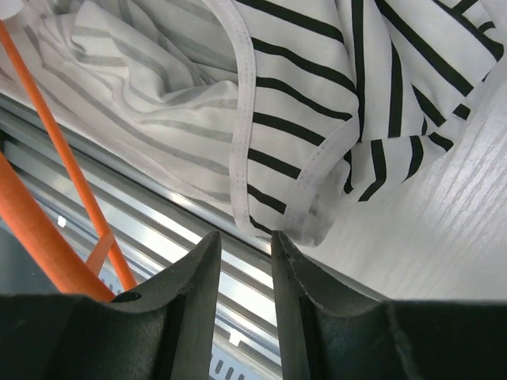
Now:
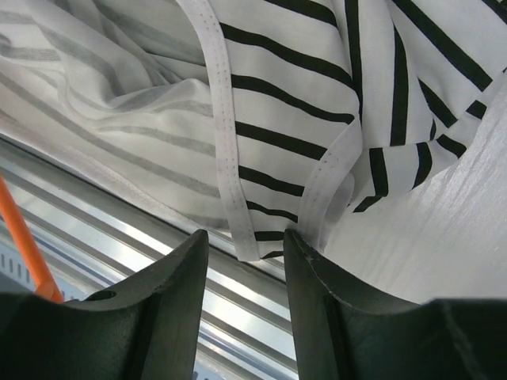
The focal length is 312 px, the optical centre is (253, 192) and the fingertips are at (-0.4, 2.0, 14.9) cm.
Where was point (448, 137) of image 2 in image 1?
[439, 134]
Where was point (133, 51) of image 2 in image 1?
[181, 59]
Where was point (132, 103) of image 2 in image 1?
[179, 98]
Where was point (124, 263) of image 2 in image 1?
[152, 248]
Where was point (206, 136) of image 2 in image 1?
[229, 127]
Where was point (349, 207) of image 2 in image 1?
[352, 194]
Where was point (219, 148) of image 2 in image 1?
[236, 133]
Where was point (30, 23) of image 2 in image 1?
[105, 36]
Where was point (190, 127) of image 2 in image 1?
[219, 121]
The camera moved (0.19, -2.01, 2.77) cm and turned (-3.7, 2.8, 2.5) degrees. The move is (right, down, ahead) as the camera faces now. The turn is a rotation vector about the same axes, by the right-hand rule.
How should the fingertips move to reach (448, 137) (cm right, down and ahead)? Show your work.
In image 1: (439, 134)
Lens distortion: small
With the camera's turn undone = (439, 134) rotated by (3.7, -2.8, -2.5) degrees = (418, 107)
Disparity in x = 418 − 448 = -30 px
Pixels from centre = 418 − 253 = 165 px
Depth = (focal length × move right − pixels from centre × move ahead) ÷ disparity = (312 × 0.19 − 165 × 2.77) ÷ (-30) = (59.28 − 457.05) ÷ (-30) = -397.77 ÷ (-30) = 13.3 cm
Right of the camera ≈ 8.5 cm
Down from the camera ≈ -2.4 cm
Offset = (right, down, depth) − fingertips = (8.5, -2.4, 13.3) − (-0.4, 2.0, 14.9) = (8.9, -4.4, -1.6) cm
Is that point where the fingertips would close? no
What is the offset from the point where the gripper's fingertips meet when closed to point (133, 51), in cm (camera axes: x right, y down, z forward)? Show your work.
In image 1: (181, 59)
Lens distortion: small
With the camera's turn undone = (181, 59) rotated by (3.7, -2.8, -2.5) degrees = (156, 36)
Disparity in x = 156 − 133 = 23 px
Pixels from centre = 156 − 253 = -97 px
Depth = (focal length × move right − pixels from centre × move ahead) ÷ disparity = (312 × 0.19 − (-97) × 2.77) ÷ 23 = (59.28 − (-268.69)) ÷ 23 = 327.97 ÷ 23 = 14.3 cm
Right of the camera = (x − centre x) × depth ÷ focal length = (133 − 253) × 14.3 ÷ 312 = -5.5 cm
Down from the camera = (y − centre y) × depth ÷ focal length = (51 − 192) × 14.3 ÷ 312 = -6.5 cm
Offset = (right, down, depth) − fingertips = (-5.5, -6.5, 14.3) − (-0.4, 2.0, 14.9) = (-5.1, -8.5, -0.6) cm
Is that point where the fingertips would close? no
